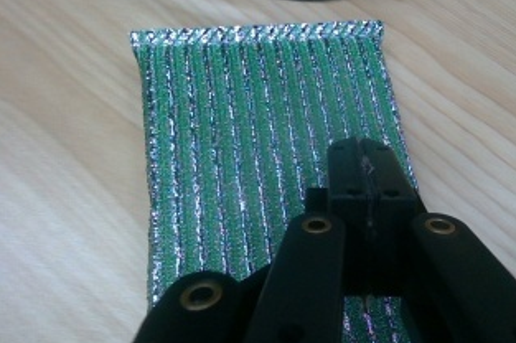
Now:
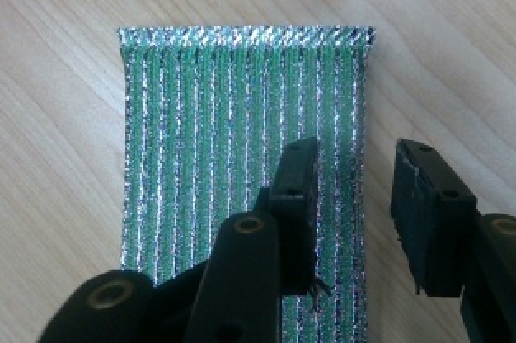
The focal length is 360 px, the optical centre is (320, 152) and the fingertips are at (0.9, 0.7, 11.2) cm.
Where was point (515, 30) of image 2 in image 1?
out of view
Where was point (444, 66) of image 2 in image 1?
[474, 78]
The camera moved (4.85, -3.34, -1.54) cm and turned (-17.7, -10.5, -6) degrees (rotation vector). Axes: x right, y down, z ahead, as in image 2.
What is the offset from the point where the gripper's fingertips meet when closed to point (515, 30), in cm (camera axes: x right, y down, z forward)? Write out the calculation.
Same point in image 1: out of view, so can't triangulate
Estimated depth ≈ 13.7 cm
Right of the camera = (x − centre x) × depth / focal length = (515 − 320) × 13.7 / 360 = 7.4 cm
Down from the camera = (y − centre y) × depth / focal length = (30 − 152) × 13.7 / 360 = -4.6 cm
Offset = (right, down, depth) − fingertips = (7.4, -4.6, 13.7) − (0.9, 0.7, 11.2) = (6.5, -5.3, 2.5) cm
Between the fingers? no
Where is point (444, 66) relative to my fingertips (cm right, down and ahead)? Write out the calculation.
Same point in image 1: (474, 78)
Lens distortion: small
Without the rotation = (474, 78) rotated by (17.7, 10.5, 6) degrees = (602, -41)
Shift in x = 602 − 444 = 158 px
Pixels from centre = 602 − 320 = 282 px
Depth = (focal length × move right − pixels from centre × move ahead) / shift = (360 × 4.85 − 282 × (-1.54)) / 158 = (1746 − (-434.28)) / 158 = 2180.28 / 158 = 13.8 cm
Right of the camera = (x − centre x) × depth / focal length = (444 − 320) × 13.8 / 360 = 4.8 cm
Down from the camera = (y − centre y) × depth / focal length = (66 − 152) × 13.8 / 360 = -3.3 cm
Offset = (right, down, depth) − fingertips = (4.8, -3.3, 13.8) − (0.9, 0.7, 11.2) = (3.9, -4.0, 2.6) cm
Between the fingers? no
